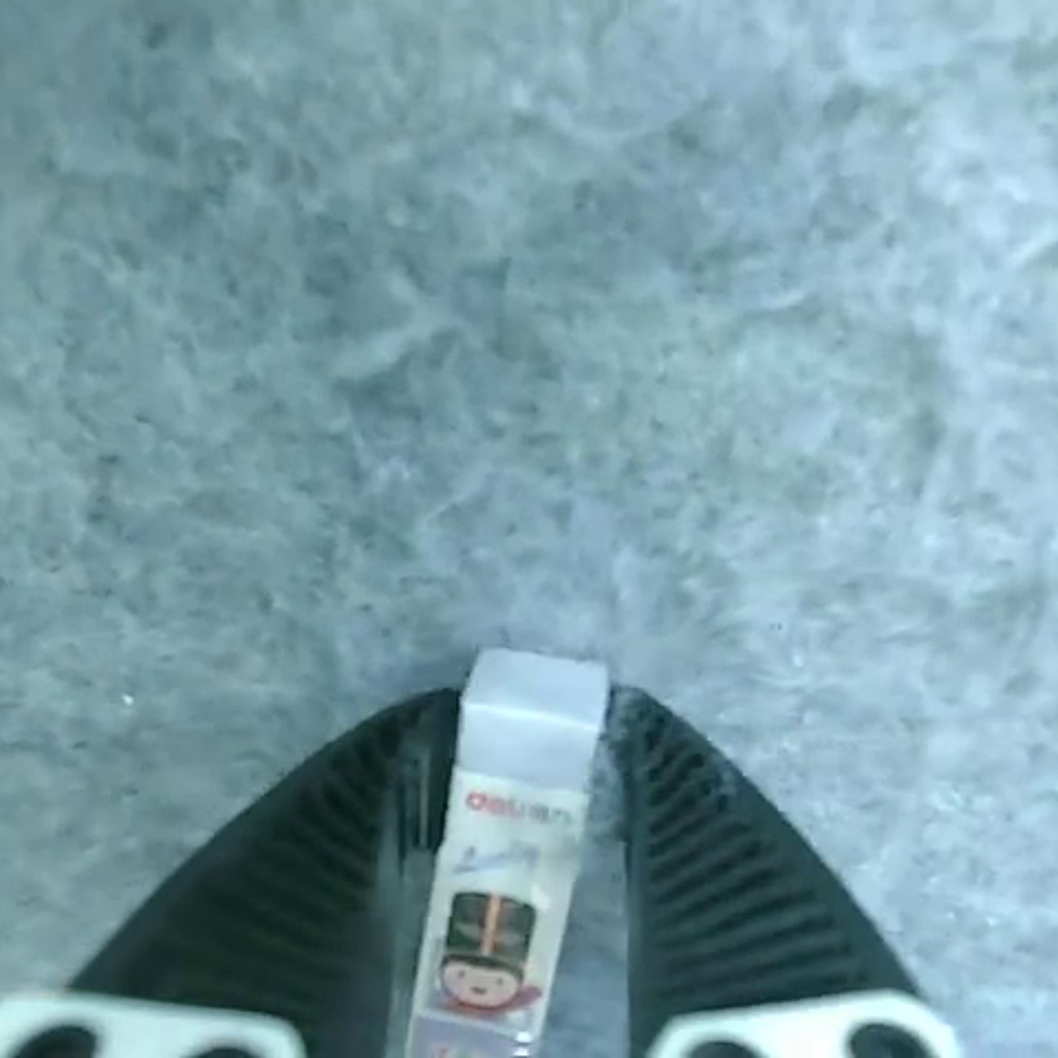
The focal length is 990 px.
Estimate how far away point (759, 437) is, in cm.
11.1
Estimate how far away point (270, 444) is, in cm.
11.5
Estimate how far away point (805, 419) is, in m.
0.11
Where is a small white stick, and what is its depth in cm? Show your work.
Pixel: (525, 818)
Edge pixels: (440, 849), (577, 872)
Span in pixels = sqrt((577 - 440)^2 + (872 - 849)^2) = 139 px
True span: about 1.5 cm
Depth = focal length * true span / span in pixels = 990 * 1.5 / 139 = 10.7 cm
